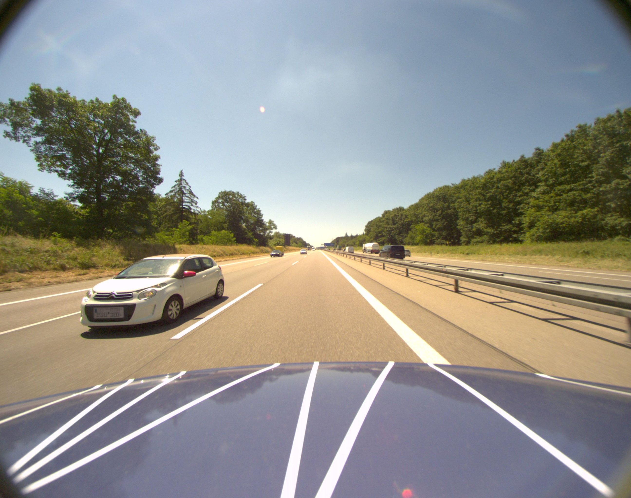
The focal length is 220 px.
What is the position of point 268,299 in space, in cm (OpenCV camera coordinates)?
(-162, 159, 738)

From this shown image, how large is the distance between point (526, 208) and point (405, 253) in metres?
33.5

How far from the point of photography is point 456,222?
62663 mm

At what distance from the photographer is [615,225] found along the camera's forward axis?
26.6 meters

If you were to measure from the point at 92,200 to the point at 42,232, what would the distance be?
393 inches

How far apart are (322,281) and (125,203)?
28.4 meters

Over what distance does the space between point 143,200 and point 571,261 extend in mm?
45267

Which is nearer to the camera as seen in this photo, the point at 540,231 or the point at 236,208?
the point at 540,231

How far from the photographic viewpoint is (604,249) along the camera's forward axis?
2038 cm

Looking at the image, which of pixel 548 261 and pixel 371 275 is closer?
pixel 371 275

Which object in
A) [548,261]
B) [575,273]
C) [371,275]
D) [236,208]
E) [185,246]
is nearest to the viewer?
[371,275]

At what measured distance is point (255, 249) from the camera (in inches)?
2244

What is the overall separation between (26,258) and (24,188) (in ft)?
25.3

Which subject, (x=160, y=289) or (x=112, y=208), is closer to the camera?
(x=160, y=289)

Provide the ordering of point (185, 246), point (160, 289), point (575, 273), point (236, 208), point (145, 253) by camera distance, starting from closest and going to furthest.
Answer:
1. point (160, 289)
2. point (575, 273)
3. point (145, 253)
4. point (185, 246)
5. point (236, 208)

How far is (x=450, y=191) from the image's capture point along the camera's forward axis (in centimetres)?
6432

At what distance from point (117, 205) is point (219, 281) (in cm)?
2404

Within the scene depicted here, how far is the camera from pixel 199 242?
41160 millimetres

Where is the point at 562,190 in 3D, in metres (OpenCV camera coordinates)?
(36.33, -9.01, 32.71)

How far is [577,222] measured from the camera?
29302 millimetres

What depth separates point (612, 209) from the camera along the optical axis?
28441mm

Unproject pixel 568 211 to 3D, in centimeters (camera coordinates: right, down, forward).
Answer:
(3511, -555, 3087)

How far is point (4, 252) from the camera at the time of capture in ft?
40.3
